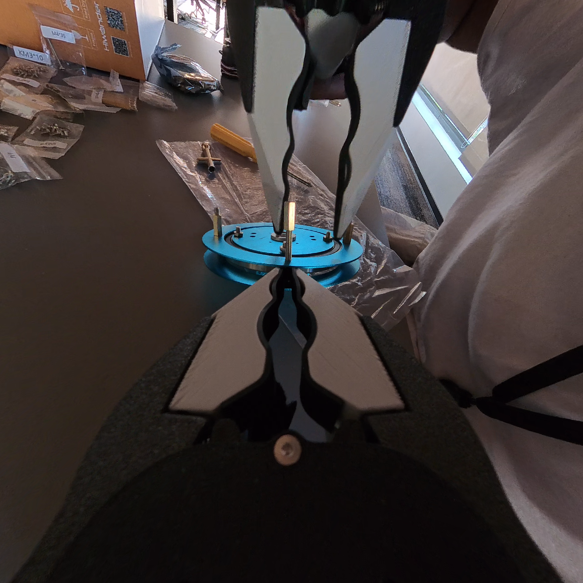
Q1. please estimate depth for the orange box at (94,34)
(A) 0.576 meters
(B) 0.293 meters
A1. (B) 0.293 meters

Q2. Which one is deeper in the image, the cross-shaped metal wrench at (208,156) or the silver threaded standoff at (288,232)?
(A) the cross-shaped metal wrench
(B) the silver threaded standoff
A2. (A) the cross-shaped metal wrench

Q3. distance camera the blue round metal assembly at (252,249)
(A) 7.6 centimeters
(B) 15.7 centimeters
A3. (B) 15.7 centimeters

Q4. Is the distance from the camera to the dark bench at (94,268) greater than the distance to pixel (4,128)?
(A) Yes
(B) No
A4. (B) No

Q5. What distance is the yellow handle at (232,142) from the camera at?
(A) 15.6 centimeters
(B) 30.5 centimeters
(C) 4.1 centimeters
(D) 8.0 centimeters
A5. (B) 30.5 centimeters

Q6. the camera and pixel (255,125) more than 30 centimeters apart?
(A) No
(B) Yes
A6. (A) No

